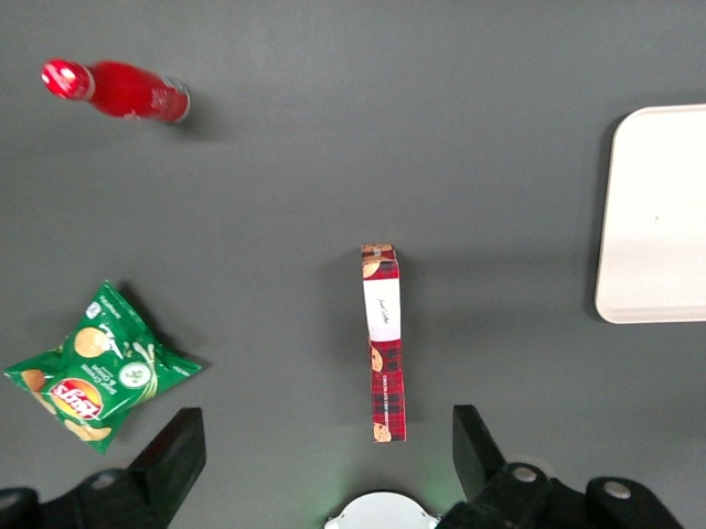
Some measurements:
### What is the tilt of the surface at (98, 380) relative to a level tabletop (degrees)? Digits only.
11

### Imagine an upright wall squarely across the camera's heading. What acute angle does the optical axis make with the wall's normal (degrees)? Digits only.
73

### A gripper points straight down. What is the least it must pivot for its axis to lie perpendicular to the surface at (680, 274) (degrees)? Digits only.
0

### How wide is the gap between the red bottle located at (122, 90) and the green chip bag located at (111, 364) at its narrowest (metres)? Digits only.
0.221

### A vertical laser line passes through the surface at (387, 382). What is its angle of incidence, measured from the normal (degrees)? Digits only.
4

